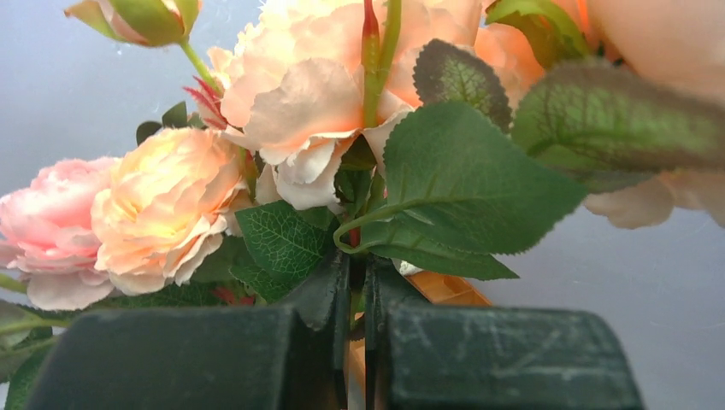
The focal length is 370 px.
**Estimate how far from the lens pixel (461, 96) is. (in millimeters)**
The camera is 75 millimeters from pixel (461, 96).

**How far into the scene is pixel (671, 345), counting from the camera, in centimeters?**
I'd say 47.3 centimeters.

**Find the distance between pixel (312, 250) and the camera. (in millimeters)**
That's 120 millimeters.

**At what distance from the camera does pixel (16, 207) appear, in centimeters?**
Pixel (16, 207) sits about 14.7 centimeters away.

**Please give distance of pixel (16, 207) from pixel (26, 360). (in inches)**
Best guess: 2.7 inches.

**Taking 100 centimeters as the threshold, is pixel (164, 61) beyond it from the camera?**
No

